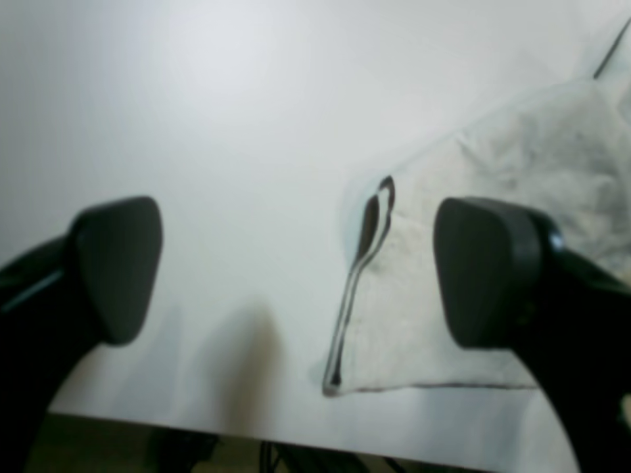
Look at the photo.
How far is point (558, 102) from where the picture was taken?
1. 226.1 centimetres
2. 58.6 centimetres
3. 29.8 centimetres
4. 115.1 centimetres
3
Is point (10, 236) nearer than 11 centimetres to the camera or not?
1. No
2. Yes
1
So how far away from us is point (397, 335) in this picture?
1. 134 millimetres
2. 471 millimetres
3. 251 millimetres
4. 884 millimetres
3
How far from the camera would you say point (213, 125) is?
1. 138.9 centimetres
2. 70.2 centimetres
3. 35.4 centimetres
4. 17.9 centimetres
4
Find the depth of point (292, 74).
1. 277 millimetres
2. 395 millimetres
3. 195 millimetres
3
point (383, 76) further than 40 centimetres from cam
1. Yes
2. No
2
